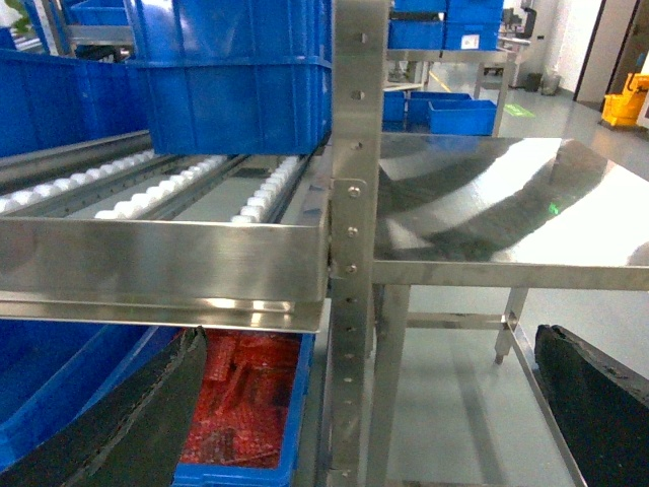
1. The spot at pixel [183, 363] closer than the spot at pixel [233, 65]? Return a boolean.
true
2. What depth would a depth sensor at the camera report for the spot at pixel [460, 375]? Round it. Answer in a sentence.
The spot at pixel [460, 375] has a depth from the camera of 1.39 m.
3. How far from the camera would you say the spot at pixel [275, 444] is? Round it. Answer in a sentence.
The camera sees the spot at pixel [275, 444] at a depth of 0.69 m.
4. Depth estimate for the spot at pixel [60, 94], please. Round it. Answer in a sentence.
The spot at pixel [60, 94] has a depth from the camera of 0.75 m.
5. Depth estimate for the spot at pixel [613, 270], please. Round it. Answer in a sentence.
The spot at pixel [613, 270] appears at a camera distance of 0.52 m.
6. Estimate the distance from the camera to the spot at pixel [125, 172]. Round it. Answer in a sentence.
The distance from the camera to the spot at pixel [125, 172] is 0.70 m.
7. Measure the straight-line distance from the spot at pixel [183, 363] to the spot at pixel [275, 444]. Round it. Answer in a sentence.
A straight line from the spot at pixel [183, 363] to the spot at pixel [275, 444] would be 0.68 m long.
